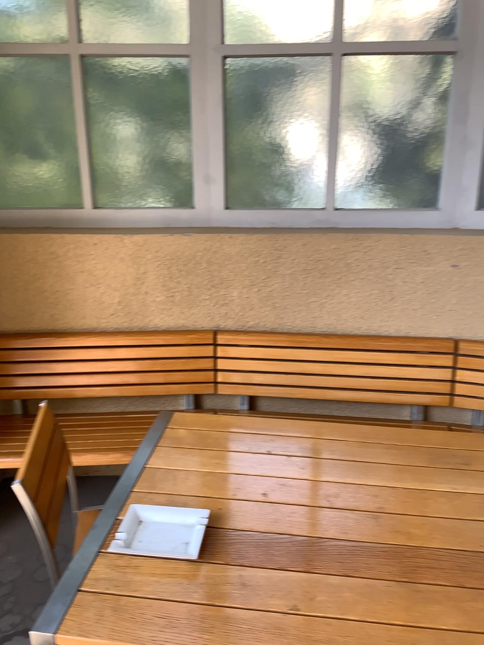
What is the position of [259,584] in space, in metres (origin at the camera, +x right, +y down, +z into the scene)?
(0.04, 0.56, 1.11)

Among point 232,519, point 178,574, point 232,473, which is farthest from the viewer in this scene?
point 232,473

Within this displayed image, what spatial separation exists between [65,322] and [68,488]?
80cm

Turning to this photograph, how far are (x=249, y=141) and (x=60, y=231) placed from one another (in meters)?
0.95

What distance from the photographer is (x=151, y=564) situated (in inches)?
45.8

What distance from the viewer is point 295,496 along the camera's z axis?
4.57ft

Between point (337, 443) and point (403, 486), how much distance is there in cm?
26

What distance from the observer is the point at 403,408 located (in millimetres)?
2484

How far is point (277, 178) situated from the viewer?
8.22 feet

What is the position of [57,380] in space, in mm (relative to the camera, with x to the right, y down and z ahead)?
(-859, 305, 2521)

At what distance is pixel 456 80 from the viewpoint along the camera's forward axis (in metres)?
2.28

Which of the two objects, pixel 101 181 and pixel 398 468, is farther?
pixel 101 181

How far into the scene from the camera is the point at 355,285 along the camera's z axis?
243 cm

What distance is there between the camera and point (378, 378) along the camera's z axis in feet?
8.01

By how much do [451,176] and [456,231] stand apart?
245mm

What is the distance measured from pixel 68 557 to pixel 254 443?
3.44 ft

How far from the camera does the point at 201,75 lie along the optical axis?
237 cm

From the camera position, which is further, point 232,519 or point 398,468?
point 398,468

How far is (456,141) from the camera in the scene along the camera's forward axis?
91.3 inches

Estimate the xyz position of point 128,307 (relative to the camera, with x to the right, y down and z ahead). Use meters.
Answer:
(-0.53, -0.04, 2.52)

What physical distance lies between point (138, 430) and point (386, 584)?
1.41 meters

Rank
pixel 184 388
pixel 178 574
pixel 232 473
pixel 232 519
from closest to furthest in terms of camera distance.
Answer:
pixel 178 574 < pixel 232 519 < pixel 232 473 < pixel 184 388

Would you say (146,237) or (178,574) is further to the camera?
(146,237)
